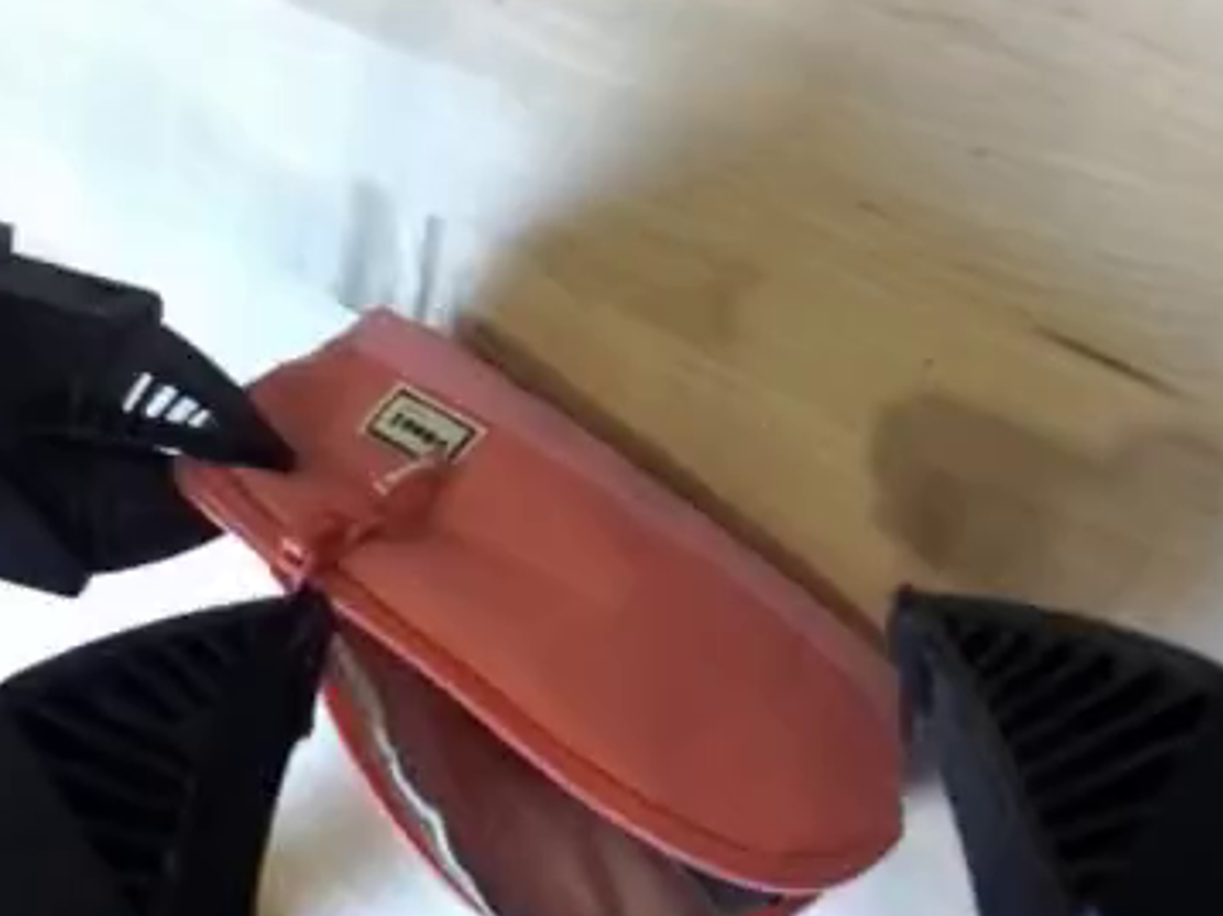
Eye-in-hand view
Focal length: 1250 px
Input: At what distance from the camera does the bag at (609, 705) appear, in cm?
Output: 31.0 cm or so.
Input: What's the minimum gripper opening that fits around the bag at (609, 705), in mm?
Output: Maybe 118 mm.
